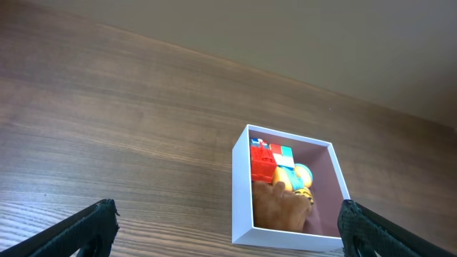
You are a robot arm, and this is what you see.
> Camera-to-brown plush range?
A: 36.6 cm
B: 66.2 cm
A
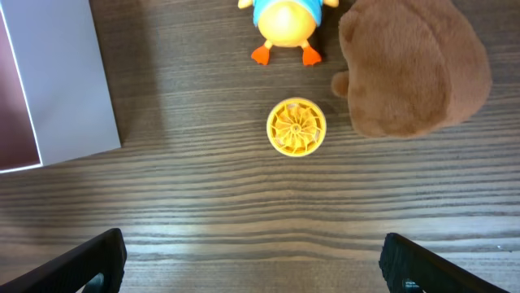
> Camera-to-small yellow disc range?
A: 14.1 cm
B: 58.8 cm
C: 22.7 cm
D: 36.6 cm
C
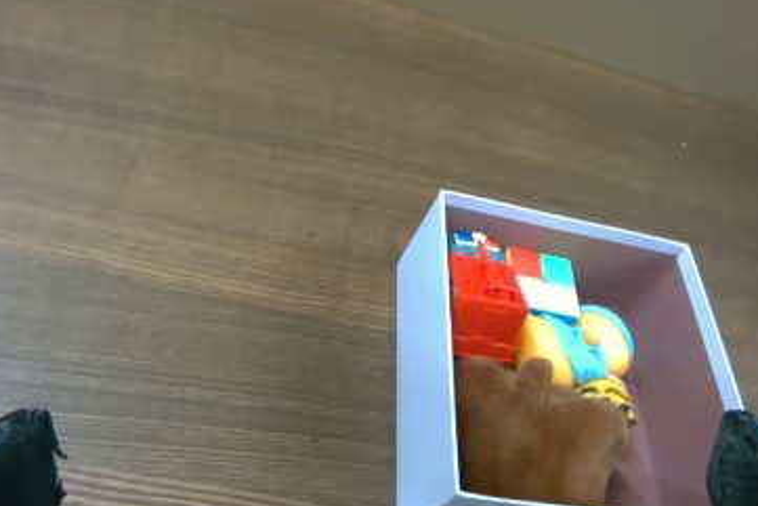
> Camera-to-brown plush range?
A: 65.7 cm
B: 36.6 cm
B
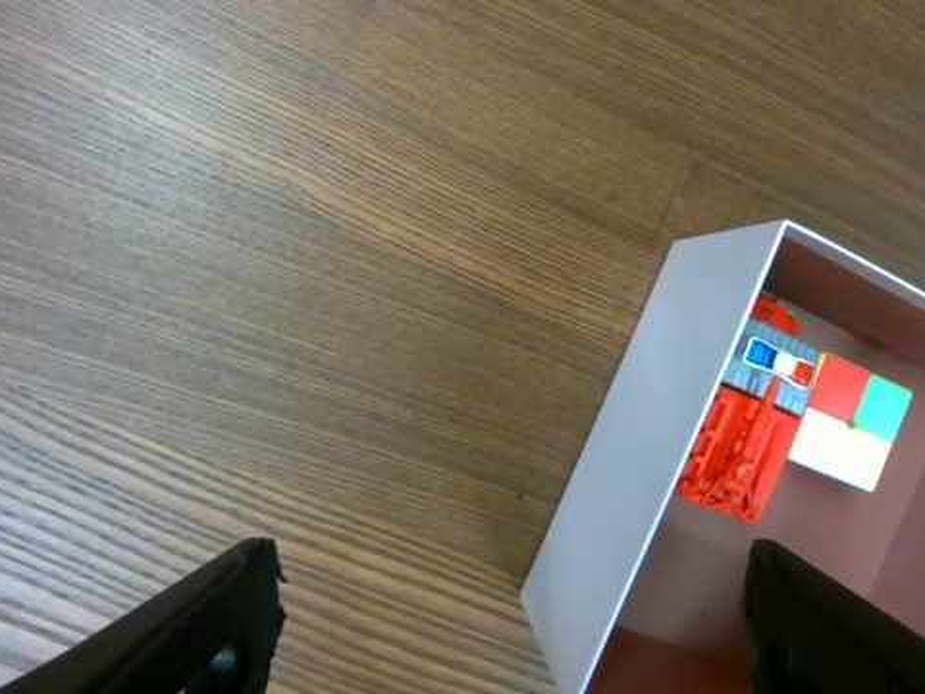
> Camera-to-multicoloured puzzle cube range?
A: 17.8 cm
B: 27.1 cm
B
